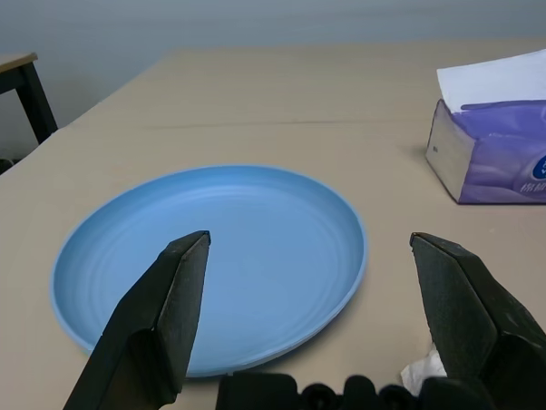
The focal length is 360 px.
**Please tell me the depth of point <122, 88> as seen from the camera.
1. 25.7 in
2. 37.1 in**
1.

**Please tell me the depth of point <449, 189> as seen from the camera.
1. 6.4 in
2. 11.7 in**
2.

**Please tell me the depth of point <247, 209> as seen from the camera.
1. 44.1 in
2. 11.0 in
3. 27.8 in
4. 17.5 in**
2.

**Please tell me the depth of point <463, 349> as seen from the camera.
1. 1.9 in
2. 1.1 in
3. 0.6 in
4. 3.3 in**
4.

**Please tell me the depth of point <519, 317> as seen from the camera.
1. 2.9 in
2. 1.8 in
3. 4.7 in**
1.

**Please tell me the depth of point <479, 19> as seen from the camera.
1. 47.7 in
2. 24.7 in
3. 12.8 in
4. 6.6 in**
1.

